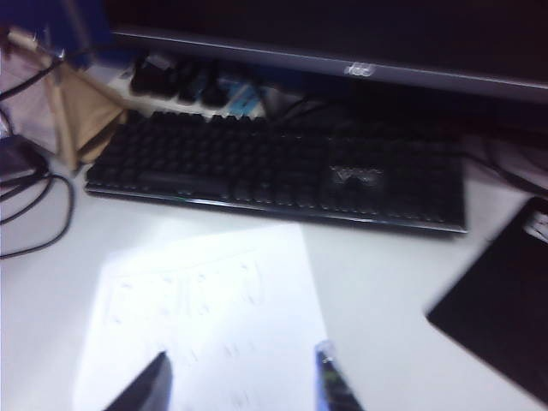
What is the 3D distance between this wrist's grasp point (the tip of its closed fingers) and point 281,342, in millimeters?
249

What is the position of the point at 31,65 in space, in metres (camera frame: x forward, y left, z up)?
(0.450, 0.286, 0.160)

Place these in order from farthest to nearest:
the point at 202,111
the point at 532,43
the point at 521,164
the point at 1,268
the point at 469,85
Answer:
1. the point at 202,111
2. the point at 521,164
3. the point at 1,268
4. the point at 469,85
5. the point at 532,43

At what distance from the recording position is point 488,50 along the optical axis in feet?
1.084

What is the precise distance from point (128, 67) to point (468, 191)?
1.847ft

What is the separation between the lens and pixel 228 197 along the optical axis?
0.426 metres

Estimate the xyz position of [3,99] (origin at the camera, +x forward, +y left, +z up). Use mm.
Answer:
(450, 318, 121)

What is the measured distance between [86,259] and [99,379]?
0.136 meters

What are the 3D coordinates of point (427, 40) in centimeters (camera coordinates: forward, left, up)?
(34.3, -13.0, 14.3)

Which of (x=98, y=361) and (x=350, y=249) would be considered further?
(x=350, y=249)

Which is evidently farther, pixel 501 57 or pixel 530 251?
pixel 530 251

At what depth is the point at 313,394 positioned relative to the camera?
0.300 metres

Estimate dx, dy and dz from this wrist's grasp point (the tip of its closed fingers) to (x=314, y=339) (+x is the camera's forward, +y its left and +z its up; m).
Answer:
(0.235, -0.039, -0.077)

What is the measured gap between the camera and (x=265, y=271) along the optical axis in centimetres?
38.3

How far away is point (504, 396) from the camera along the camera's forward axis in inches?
11.35

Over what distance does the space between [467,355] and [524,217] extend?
0.570ft

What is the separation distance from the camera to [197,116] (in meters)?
0.505

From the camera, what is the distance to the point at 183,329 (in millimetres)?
347

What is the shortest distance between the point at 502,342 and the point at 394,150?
207 mm

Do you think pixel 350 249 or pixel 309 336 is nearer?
pixel 309 336

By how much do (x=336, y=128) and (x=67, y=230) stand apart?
330 mm

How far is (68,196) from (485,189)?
0.492m

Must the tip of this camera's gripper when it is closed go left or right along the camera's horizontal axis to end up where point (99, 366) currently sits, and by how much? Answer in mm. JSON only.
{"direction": "left", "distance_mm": 142}

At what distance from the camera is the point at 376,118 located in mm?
477

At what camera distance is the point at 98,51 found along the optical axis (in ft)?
2.211

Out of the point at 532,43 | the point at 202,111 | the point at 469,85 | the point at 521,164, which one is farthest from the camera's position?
the point at 202,111

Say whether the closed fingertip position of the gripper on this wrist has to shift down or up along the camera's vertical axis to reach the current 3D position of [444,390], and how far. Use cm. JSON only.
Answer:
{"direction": "down", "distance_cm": 10.3}
